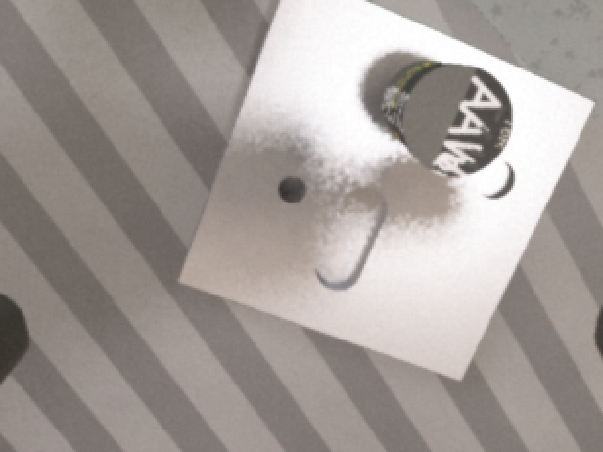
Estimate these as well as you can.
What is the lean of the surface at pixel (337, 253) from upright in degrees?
90 deg
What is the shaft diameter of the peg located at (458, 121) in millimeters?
23 millimeters
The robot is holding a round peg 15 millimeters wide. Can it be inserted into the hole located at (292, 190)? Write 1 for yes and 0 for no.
0
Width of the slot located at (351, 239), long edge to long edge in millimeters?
12 millimeters
